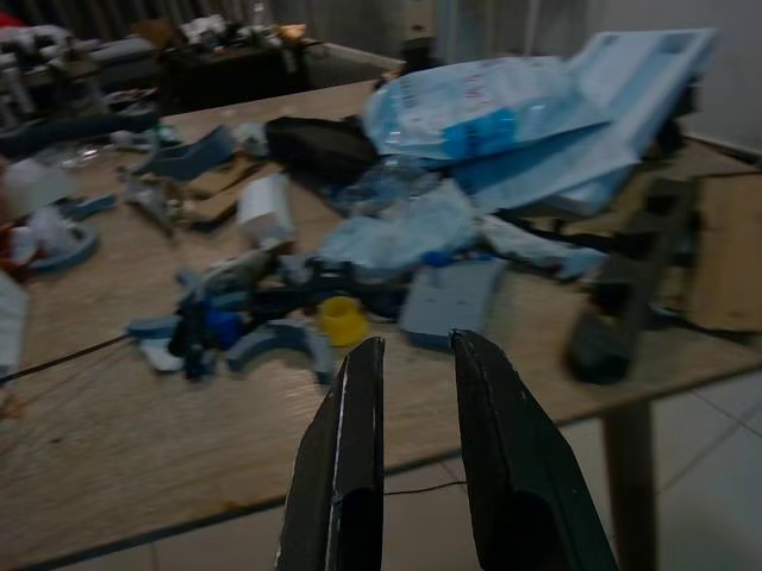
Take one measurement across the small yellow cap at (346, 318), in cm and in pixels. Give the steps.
Real span ≈ 2.5 cm
Endpoints: (324, 330), (360, 312)
Apparent span = √((360 − 324)² + (330 − 312)²) = 40 px
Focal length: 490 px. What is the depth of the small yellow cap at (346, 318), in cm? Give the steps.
Depth = focal length × real span ÷ apparent span = 490 × 2.5 ÷ 40 = 30.6 cm
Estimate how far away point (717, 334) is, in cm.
27.9
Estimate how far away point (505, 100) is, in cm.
41.2
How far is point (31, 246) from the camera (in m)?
0.414
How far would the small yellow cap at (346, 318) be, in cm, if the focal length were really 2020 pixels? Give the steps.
Depth = focal length × real span ÷ apparent span = 2020 × 2.5 ÷ 40 = 126.2 cm
